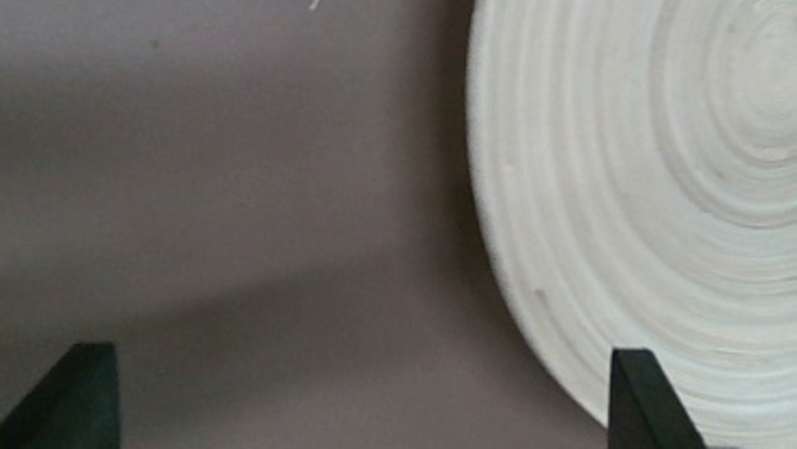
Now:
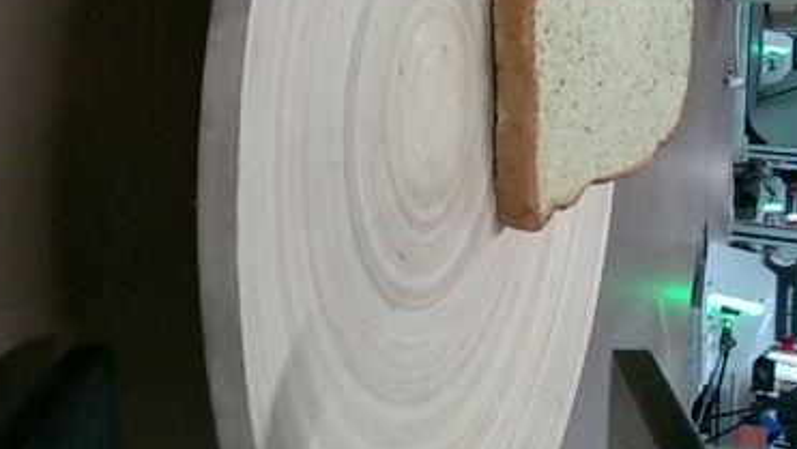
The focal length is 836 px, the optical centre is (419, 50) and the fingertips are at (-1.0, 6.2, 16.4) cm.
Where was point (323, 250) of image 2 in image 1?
[616, 132]
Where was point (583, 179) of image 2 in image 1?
out of view
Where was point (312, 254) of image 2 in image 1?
[602, 129]
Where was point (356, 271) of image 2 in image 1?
[656, 162]
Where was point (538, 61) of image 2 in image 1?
out of view
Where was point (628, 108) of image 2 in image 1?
out of view
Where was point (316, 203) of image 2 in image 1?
[612, 97]
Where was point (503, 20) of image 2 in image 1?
out of view
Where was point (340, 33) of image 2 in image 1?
out of view
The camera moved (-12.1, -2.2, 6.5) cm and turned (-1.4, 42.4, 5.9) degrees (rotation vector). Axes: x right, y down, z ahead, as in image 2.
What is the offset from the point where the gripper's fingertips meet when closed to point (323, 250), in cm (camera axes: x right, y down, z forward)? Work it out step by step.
Same point in image 1: (616, 132)
Lens distortion: small
Without the rotation = (616, 132) rotated by (1.4, -42.4, -5.9) degrees = (-38, 131)
Shift in x = -38 - 323 = -361 px
Pixels from centre = -38 - 419 = -457 px
Depth = (focal length × move right - pixels from centre × move ahead) / shift = (836 × (-12.1) - (-457) × 6.5) / (-361) = (-10115.6 - (-2970.5)) / (-361) = -7145.1 / (-361) = 19.8 cm
Right of the camera = (x - centre x) × depth / focal length = (323 - 419) × 19.8 / 836 = -2.3 cm
Down from the camera = (y - centre y) × depth / focal length = (250 - 50) × 19.8 / 836 = 4.7 cm
Offset = (right, down, depth) - fingertips = (-2.3, 4.7, 19.8) - (-1.0, 6.2, 16.4) = (-1.3, -1.5, 3.4) cm
Would closing now pinch that exact spot? no
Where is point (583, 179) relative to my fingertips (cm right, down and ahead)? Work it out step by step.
Same point in image 1: out of view, so can't triangulate
Depth ≈ 33.5 cm
Right of the camera = (x - centre x) × depth / focal length = (583 - 419) × 33.5 / 836 = 6.6 cm
Down from the camera = (y - centre y) × depth / focal length = (179 - 50) × 33.5 / 836 = 5.2 cm
Offset = (right, down, depth) - fingertips = (6.6, 5.2, 33.5) - (-1.0, 6.2, 16.4) = (7.6, -1.0, 17.1) cm
Would closing now pinch that exact spot? no
